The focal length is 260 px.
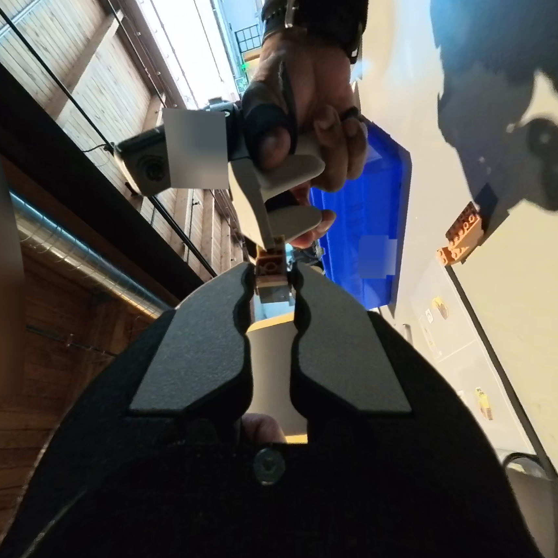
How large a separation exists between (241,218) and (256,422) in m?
0.106

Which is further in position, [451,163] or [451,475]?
[451,163]

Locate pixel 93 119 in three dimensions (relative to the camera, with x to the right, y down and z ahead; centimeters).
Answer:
(-260.5, -222.0, 367.8)

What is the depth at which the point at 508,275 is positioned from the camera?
0.192m

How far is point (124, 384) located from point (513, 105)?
24.3cm

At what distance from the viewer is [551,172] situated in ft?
0.486

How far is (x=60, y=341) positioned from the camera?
2.539m

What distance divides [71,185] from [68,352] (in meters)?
1.630

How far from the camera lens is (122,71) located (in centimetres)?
460.2

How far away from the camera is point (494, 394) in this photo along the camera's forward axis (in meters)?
0.224

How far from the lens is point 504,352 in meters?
0.211

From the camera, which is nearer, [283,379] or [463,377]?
[463,377]

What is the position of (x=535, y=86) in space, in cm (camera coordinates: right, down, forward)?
(13.8, -10.3, 14.9)

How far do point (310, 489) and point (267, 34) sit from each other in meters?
0.271

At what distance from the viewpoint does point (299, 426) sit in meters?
0.648

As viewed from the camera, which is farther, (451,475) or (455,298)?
(455,298)

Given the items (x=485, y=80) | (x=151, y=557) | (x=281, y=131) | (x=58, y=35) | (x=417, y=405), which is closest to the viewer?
(x=151, y=557)

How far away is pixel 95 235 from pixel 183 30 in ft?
15.341

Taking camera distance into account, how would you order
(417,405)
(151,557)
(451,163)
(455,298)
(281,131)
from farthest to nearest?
(455,298) > (451,163) > (281,131) > (417,405) > (151,557)

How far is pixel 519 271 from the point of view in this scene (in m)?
0.182

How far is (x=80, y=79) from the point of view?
3.304 meters

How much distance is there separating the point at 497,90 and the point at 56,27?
5.342m

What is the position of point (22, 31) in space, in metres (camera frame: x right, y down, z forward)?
(-2.835, -2.710, 2.908)
